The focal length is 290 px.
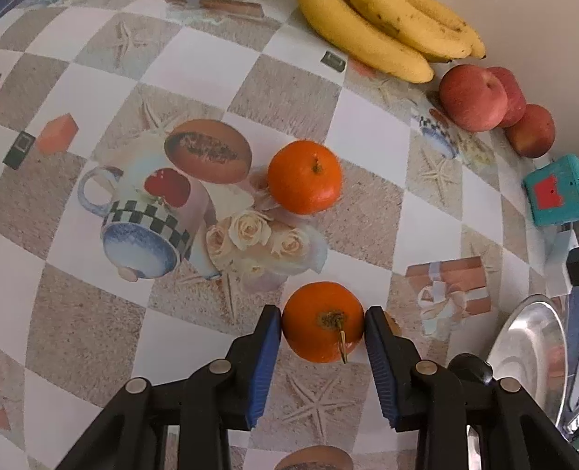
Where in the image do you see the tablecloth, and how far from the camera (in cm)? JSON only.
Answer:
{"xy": [95, 306], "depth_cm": 11.9}

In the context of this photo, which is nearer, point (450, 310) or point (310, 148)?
point (310, 148)

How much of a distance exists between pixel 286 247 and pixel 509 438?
0.449ft

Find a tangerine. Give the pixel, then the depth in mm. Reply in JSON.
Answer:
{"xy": [323, 320], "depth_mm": 108}

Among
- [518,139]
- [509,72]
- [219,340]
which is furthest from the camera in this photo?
[518,139]

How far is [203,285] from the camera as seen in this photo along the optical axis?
0.461 ft

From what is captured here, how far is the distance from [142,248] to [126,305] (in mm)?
30

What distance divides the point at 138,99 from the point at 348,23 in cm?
17.4

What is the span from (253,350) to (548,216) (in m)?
0.37

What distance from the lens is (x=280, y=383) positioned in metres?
0.14

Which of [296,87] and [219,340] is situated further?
[296,87]

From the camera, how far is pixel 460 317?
0.617ft

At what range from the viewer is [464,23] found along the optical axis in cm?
19.6

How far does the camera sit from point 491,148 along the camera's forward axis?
263 mm

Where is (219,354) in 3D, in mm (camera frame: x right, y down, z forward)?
(-37, 60, 134)

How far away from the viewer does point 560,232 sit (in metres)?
0.29

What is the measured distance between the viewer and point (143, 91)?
0.15 meters

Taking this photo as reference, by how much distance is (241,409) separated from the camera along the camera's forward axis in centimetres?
6.5

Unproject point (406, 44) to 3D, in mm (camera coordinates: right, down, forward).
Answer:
(100, -172, 199)
